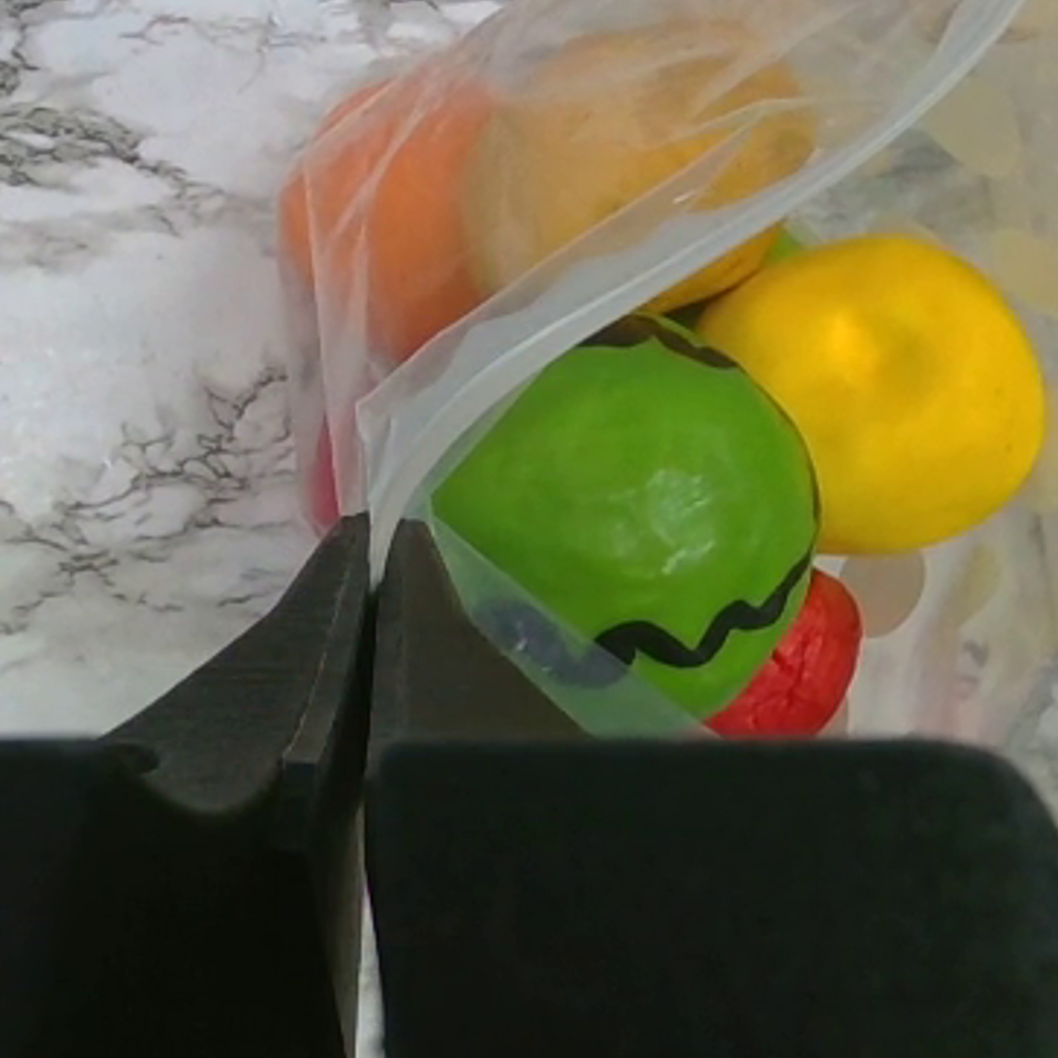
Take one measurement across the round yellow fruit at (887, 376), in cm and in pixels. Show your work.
Physical size ≈ 6.6 cm
Opposite edges: (816, 249), (971, 526)
Size in pixels = √((971 - 816)² + (526 - 249)²) = 317 px
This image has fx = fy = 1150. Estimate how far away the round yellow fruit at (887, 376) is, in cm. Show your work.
Depth = focal length · physical size / size in pixels = 1150 · 6.6 / 317 = 23.9 cm
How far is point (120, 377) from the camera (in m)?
0.32
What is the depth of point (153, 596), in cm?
31.1
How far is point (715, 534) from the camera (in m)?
0.18
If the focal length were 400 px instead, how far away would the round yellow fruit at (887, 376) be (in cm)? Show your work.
Depth = focal length · physical size / size in pixels = 400 · 6.6 / 317 = 8.3 cm
